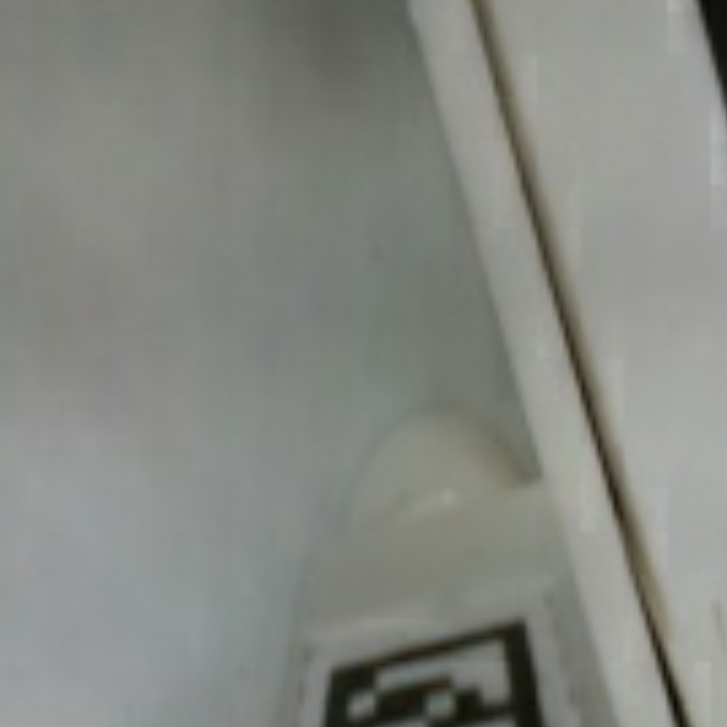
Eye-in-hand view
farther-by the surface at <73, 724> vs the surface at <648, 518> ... 37 mm
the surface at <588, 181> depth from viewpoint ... 101 mm
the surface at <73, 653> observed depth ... 141 mm
